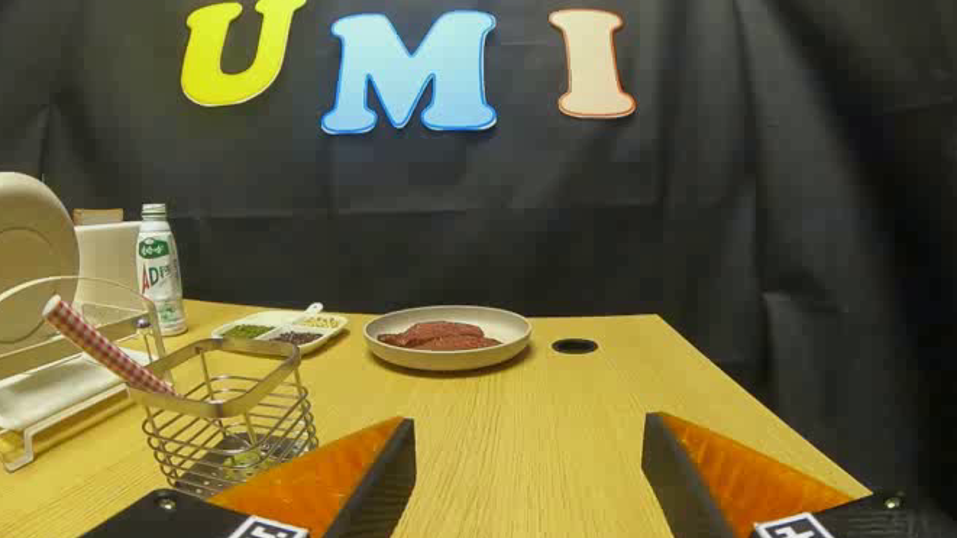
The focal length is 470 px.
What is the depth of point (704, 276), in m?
0.884
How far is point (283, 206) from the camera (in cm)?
84.2
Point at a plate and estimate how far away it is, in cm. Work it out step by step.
Position in the image: (501, 323)
Edges: (367, 338), (529, 338)
Apparent size = 529 − 367 = 162 px
Actual size ≈ 19.1 cm
Distance = focal length × actual size / apparent size = 470 × 19.1 / 162 = 55.4 cm
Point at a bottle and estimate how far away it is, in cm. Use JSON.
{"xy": [159, 268], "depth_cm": 47.8}
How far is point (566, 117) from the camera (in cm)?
89.5
